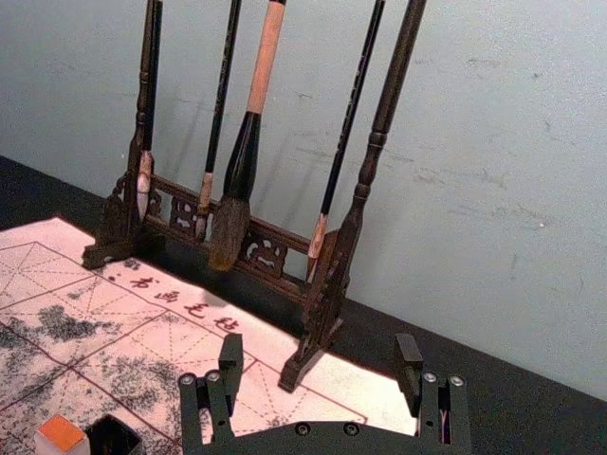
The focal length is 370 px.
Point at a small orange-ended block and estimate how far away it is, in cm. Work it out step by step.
Position in the image: (58, 436)
Endpoints: (35, 434), (84, 434)
Size in the image = 84 - 35 = 49 px
True size: about 2.0 cm
Depth = focal length * true size / size in the image = 370 * 2.0 / 49 = 15.1 cm
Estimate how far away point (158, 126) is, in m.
0.521
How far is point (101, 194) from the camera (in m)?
0.590
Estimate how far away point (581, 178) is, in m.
0.341
